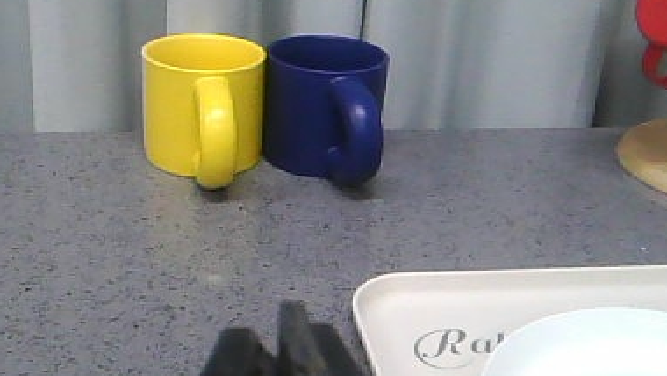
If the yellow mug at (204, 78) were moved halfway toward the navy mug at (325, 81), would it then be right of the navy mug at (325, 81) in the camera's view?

no

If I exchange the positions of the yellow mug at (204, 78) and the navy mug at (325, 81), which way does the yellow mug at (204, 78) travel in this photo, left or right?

right

